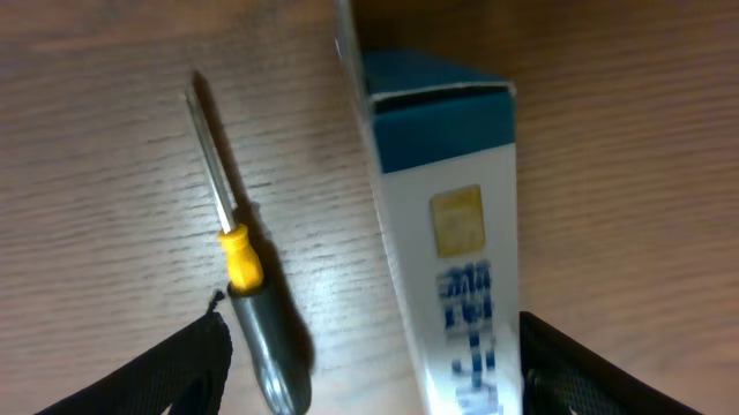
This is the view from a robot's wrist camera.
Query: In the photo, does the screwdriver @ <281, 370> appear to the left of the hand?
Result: Yes.
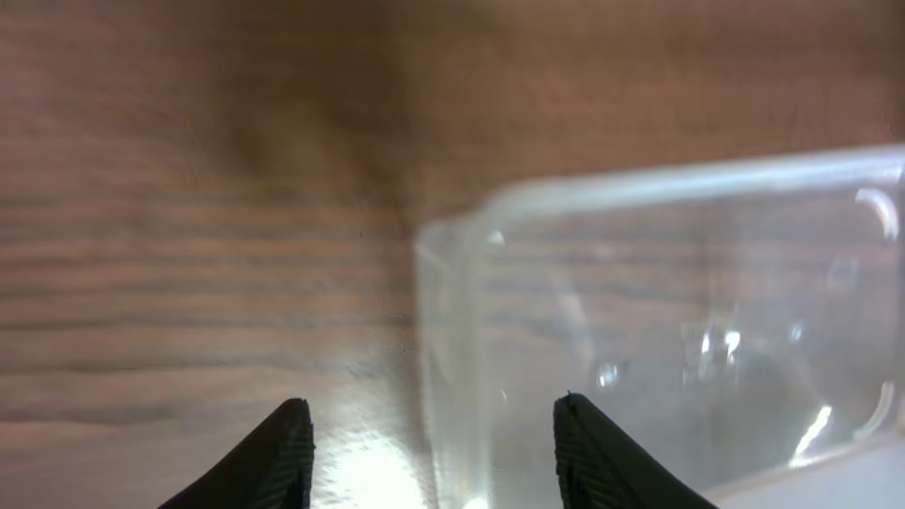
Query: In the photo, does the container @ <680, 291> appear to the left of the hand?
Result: No.
